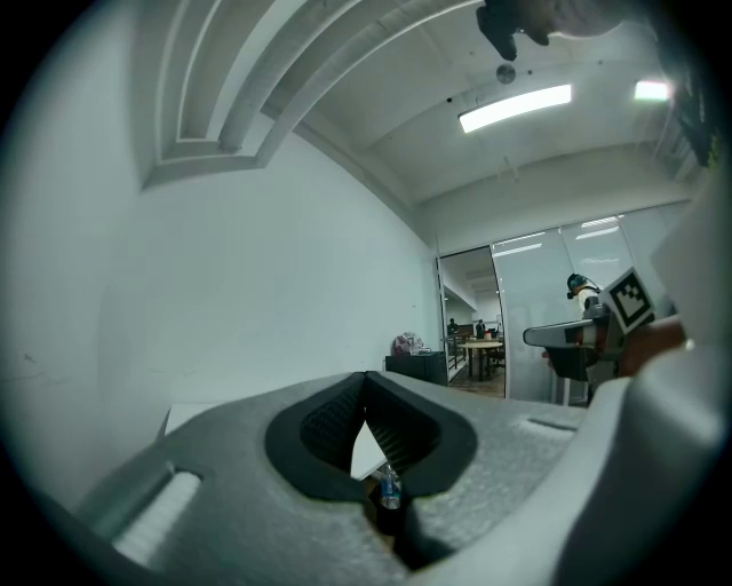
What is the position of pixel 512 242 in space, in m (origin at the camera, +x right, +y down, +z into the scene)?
(2.243, -0.728, 2.161)

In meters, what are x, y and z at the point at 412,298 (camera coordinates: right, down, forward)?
(0.535, 0.106, 2.022)

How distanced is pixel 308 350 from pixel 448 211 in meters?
3.21

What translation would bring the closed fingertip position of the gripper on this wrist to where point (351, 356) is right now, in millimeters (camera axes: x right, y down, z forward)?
(-117, 415, 1047)

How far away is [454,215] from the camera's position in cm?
278.4

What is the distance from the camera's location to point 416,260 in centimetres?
233.8

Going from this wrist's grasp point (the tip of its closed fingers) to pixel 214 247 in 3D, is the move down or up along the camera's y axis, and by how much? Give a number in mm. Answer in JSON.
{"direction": "up", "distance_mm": 243}

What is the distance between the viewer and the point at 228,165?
670 mm

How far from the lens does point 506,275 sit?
7.169 ft

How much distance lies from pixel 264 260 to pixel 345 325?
2.157 feet

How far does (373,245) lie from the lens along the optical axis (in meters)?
1.58

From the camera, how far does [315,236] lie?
1.08m

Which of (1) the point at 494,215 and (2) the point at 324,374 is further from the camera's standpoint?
(1) the point at 494,215

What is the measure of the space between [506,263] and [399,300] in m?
1.88

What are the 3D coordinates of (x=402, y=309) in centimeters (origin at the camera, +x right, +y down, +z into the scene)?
(36.2, 21.3, 178.3)

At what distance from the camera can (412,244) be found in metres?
2.32

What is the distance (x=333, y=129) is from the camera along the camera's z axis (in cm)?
156.0

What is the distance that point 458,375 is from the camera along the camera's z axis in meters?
3.58

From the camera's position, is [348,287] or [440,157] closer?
[348,287]

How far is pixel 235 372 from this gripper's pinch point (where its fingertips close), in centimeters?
84.3

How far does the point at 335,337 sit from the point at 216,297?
2.321 ft

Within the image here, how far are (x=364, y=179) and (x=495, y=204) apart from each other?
2216 mm

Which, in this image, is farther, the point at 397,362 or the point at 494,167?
the point at 494,167

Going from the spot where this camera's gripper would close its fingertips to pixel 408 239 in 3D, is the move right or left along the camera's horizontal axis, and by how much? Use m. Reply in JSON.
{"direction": "right", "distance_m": 0.550}

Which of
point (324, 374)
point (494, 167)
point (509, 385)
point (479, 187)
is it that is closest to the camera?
point (324, 374)

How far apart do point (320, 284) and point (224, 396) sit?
786 millimetres

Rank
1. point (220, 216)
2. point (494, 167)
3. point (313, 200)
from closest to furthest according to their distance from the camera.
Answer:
point (220, 216), point (313, 200), point (494, 167)
